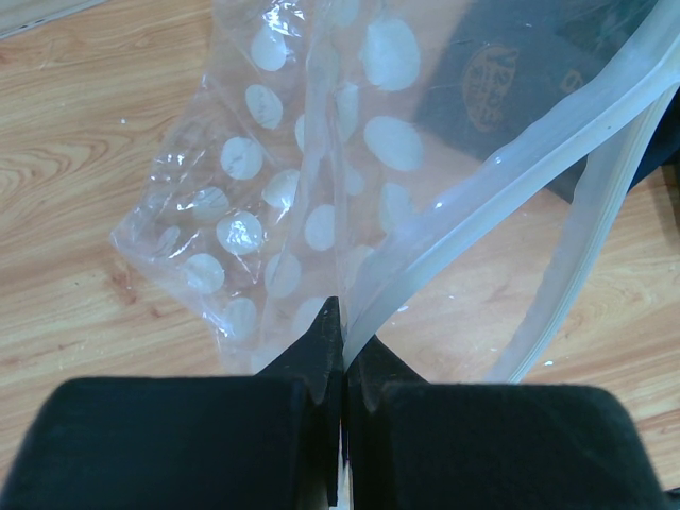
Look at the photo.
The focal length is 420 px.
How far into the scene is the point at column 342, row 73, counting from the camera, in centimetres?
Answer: 29 centimetres
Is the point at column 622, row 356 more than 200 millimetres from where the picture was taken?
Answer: Yep
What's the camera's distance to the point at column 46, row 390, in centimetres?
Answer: 31 centimetres
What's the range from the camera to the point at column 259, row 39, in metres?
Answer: 0.29 metres
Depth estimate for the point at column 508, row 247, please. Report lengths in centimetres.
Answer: 31 centimetres
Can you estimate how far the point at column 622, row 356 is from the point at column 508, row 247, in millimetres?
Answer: 132 millimetres
